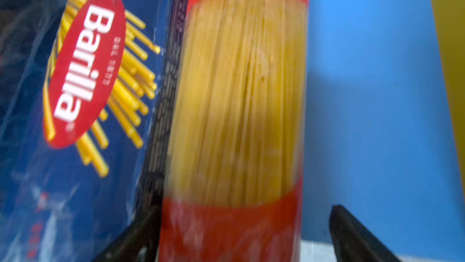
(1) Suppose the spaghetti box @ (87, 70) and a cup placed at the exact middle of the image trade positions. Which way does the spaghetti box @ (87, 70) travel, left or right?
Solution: right
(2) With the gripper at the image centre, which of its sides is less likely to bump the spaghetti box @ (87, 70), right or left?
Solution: right
